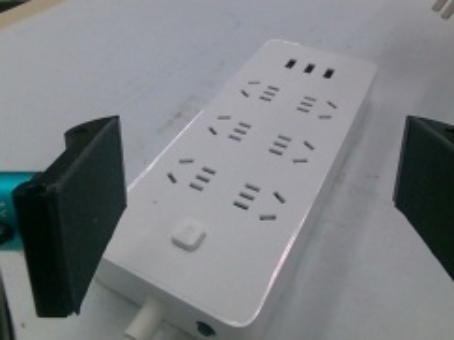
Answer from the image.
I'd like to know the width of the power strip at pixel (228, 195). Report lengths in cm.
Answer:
8.6
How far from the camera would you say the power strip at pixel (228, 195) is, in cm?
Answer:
20.1
